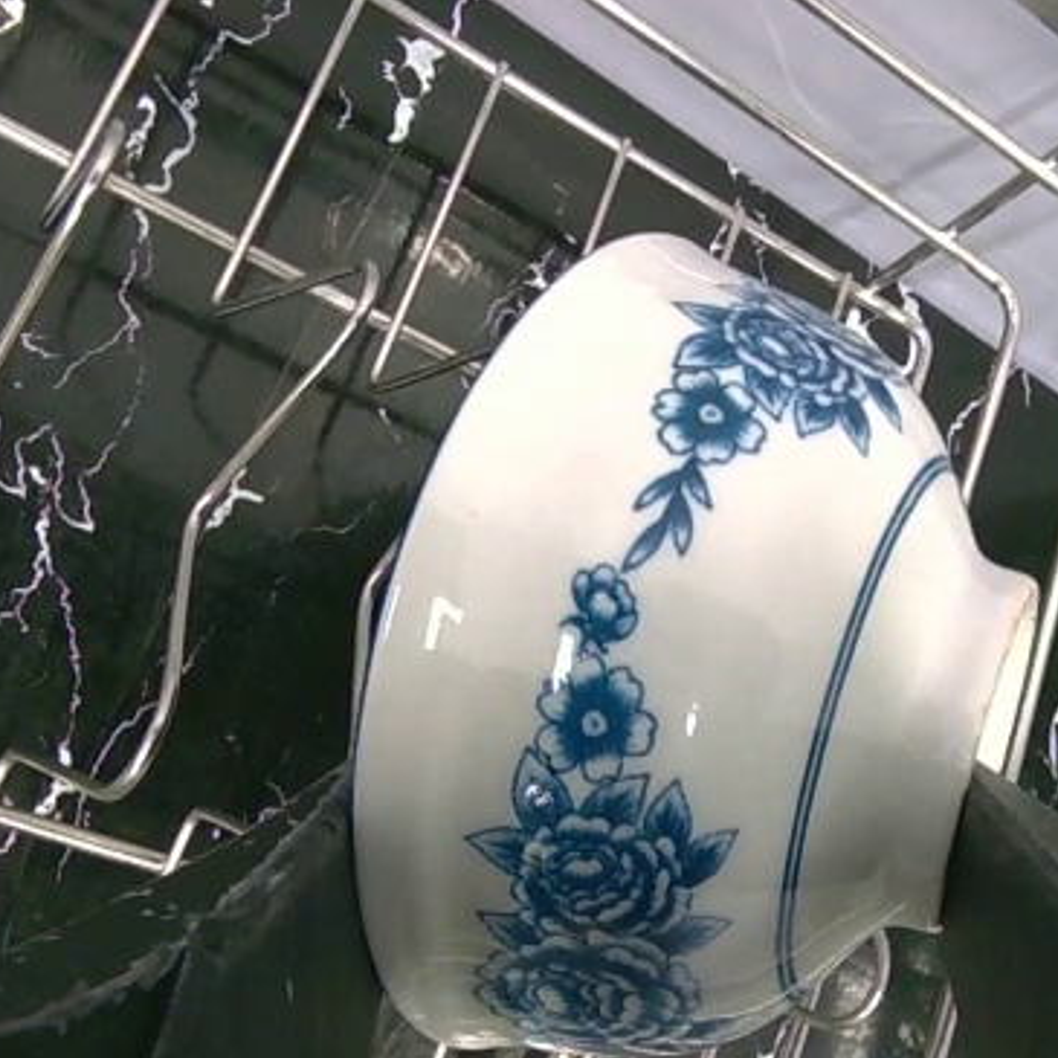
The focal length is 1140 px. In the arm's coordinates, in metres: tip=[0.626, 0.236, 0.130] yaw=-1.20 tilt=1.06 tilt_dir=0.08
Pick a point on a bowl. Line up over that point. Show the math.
Bowl: pixel (700, 662)
Going straight down, the gripper lands at: (667, 780)
Error right in the picture ≈ -0.014 m (measured parallel to the ground, though from here the point appears right of the landing spot)
Error up in the picture ≈ 0.012 m
Picture right, in the arm's axes = (cos(yaw), sin(yaw)) = (cos(-1.20), sin(-1.20)) = (0.362, -0.932)
Picture up, in the arm's axes = (-sin(yaw), cos(yaw)) = (0.932, 0.362)
Move = error right * picture right + error up * picture up = -0.014 * (0.362, -0.932) + 0.012 * (0.932, 0.362) = (0.006, 0.017) m
New position = tip + move = (0.626, 0.236) + (0.006, 0.017) = (0.632, 0.253) m
Length of the move = sqrt(0.006^2 + 0.017^2) = 0.018 m
Lined up before the move (within 0.02 m)? 0.018 < 0.02, so yes
